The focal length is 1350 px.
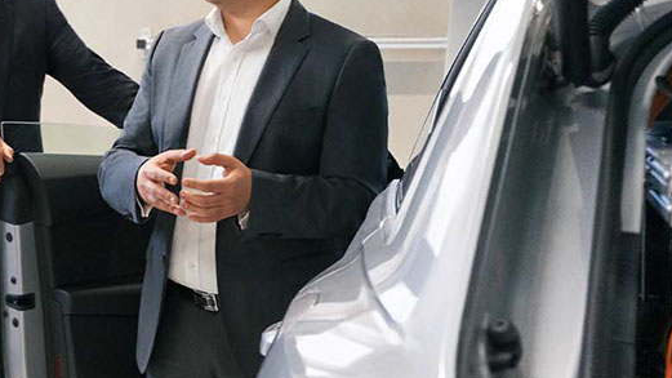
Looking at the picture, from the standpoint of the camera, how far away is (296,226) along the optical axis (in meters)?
2.19

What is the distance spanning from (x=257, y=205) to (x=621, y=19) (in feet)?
3.05

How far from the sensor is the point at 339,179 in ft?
7.40

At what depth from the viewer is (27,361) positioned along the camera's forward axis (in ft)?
7.80

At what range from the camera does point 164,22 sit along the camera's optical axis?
191 inches

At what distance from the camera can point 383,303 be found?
1187mm

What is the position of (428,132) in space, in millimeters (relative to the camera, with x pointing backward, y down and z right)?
(-1637, -68, 109)

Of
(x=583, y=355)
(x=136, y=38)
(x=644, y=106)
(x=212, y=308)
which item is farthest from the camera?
(x=136, y=38)

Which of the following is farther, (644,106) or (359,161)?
(359,161)

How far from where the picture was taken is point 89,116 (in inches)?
193

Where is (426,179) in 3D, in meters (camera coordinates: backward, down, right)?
(-1.30, -0.01, 0.08)

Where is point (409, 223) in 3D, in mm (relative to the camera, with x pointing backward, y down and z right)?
(-1293, 32, 68)

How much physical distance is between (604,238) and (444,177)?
151 millimetres

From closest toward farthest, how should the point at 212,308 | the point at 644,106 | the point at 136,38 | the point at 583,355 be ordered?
the point at 583,355 → the point at 644,106 → the point at 212,308 → the point at 136,38

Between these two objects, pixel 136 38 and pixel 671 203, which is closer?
pixel 671 203

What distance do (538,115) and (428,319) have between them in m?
0.31

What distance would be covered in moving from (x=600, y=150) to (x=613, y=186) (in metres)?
0.05

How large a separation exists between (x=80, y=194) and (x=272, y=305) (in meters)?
0.43

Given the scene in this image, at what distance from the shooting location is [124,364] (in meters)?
2.46

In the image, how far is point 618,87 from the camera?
1.31 m

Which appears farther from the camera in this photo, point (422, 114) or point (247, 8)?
point (422, 114)

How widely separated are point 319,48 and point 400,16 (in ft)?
8.48

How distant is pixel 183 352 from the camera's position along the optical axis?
2.30m
